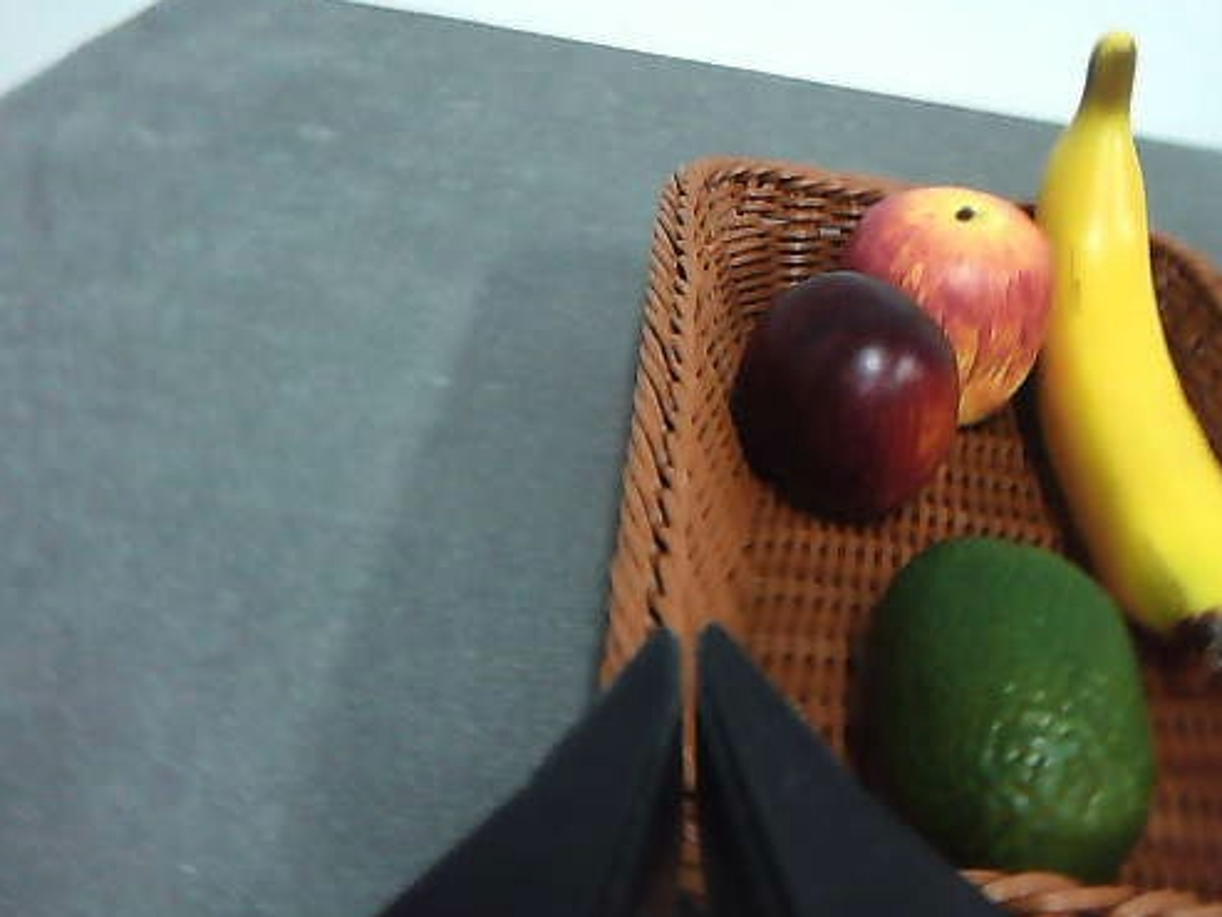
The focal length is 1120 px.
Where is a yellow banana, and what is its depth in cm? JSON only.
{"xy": [1131, 392], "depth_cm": 33.3}
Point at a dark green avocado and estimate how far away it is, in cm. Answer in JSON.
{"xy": [1007, 710], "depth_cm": 21.1}
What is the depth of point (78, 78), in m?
0.516
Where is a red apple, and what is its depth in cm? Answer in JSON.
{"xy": [958, 278], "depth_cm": 33.7}
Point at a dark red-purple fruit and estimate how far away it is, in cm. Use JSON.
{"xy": [846, 392], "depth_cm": 29.6}
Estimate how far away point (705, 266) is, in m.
0.356
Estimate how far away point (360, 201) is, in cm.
45.9
